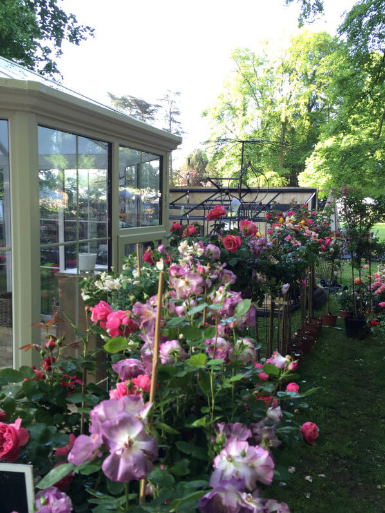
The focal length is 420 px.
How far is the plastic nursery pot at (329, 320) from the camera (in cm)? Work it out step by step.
Edges: (321, 318), (337, 318)
Physical size ~ 26.7 cm
Apparent size = 337 - 321 = 16 px
Depth = focal length * physical size / apparent size = 420 * 26.7 / 16 = 700.9 cm
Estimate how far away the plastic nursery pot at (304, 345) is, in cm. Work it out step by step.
Edges: (290, 341), (314, 341)
Physical size ~ 32.0 cm
Apparent size = 314 - 290 = 24 px
Depth = focal length * physical size / apparent size = 420 * 32.0 / 24 = 560.0 cm
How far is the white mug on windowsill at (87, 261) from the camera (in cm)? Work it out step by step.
Edges: (87, 253), (87, 272)
Physical size ~ 12.6 cm
Apparent size = 272 - 253 = 19 px
Depth = focal length * physical size / apparent size = 420 * 12.6 / 19 = 278.5 cm
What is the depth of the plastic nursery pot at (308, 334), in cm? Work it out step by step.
Edges: (297, 329), (317, 335)
Physical size ~ 29.0 cm
Apparent size = sqrt((317 - 297)**2 + (335 - 329)**2) = 21 px
Depth = focal length * physical size / apparent size = 420 * 29.0 / 21 = 580.0 cm
